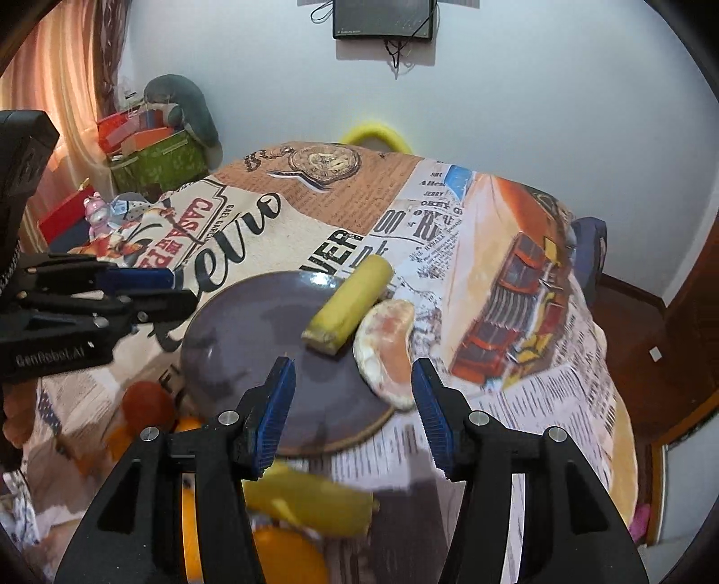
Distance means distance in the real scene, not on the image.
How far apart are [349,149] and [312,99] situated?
815mm

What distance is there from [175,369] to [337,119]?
4.017 ft

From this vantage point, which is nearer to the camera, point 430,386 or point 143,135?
point 430,386

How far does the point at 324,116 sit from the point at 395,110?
328mm

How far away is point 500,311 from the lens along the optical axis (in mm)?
267

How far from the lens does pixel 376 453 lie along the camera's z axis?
0.584 feet

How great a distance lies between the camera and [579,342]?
0.24 meters

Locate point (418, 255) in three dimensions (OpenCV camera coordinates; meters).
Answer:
(0.081, -0.051, 0.326)

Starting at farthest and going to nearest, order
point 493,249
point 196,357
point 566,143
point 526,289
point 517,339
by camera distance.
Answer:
point 566,143 → point 493,249 → point 526,289 → point 517,339 → point 196,357

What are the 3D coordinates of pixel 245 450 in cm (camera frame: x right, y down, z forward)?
(-2.9, 4.1, 6.3)

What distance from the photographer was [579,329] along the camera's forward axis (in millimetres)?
250

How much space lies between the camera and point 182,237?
34.4 cm

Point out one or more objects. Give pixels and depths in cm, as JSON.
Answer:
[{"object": "green patterned box", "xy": [157, 164], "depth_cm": 103.2}, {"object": "red car", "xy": [517, 288], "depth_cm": 28.5}, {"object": "round dark purple plate", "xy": [252, 342], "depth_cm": 23.8}, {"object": "peeled pale orange citrus wedge", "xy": [389, 353], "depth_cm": 21.5}]

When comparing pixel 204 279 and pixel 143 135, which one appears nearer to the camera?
pixel 204 279

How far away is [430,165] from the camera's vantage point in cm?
47.2

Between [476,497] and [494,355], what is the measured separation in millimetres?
218

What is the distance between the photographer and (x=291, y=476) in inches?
5.31

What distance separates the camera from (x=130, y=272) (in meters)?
0.14
